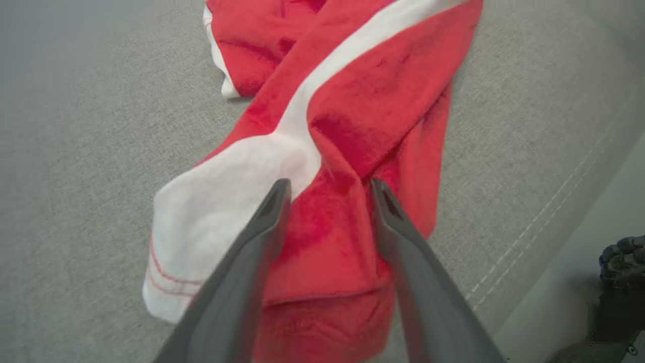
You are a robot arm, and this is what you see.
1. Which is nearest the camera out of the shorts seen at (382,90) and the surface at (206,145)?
the shorts seen at (382,90)
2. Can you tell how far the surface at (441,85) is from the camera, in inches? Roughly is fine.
approx. 5 inches
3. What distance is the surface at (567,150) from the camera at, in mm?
approx. 133 millimeters
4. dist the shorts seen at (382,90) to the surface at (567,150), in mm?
approx. 112 millimeters
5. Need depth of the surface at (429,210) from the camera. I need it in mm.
approx. 114 millimeters
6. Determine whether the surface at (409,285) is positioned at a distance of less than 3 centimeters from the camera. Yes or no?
no
